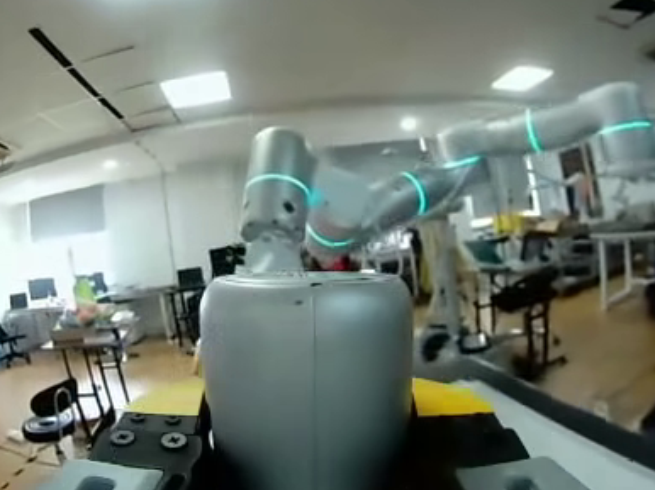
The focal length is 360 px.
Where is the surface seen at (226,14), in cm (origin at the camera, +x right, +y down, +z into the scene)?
(-65.1, -150.2, 192.8)

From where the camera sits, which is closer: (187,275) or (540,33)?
(540,33)

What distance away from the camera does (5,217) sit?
152.52 inches

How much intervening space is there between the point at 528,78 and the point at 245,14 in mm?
3425

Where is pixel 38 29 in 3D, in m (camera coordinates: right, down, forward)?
(-1.741, -1.280, 1.331)

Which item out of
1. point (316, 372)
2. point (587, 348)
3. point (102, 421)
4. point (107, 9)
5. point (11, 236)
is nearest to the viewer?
point (316, 372)

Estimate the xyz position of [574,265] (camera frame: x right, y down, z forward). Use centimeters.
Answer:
(323.0, 30.5, 390.2)

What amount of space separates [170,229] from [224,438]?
15.991 ft

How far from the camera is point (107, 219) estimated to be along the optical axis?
4.302 meters

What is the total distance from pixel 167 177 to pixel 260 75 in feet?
7.549

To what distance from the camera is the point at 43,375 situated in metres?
2.912

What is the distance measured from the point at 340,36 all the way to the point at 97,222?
3.989m

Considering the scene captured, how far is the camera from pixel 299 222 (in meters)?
0.510

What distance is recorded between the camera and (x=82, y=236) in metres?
4.200

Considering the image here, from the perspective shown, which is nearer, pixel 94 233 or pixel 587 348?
pixel 587 348

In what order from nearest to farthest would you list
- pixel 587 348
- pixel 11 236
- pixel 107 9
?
pixel 107 9
pixel 587 348
pixel 11 236

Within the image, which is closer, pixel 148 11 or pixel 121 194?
pixel 148 11

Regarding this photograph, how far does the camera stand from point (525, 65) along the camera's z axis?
10.530ft

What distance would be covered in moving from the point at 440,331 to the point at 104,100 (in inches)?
131.39

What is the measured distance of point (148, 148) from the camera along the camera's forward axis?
3.842 m

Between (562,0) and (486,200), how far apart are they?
2981mm

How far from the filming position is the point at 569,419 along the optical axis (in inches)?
17.01

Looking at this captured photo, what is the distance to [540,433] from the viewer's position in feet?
1.407
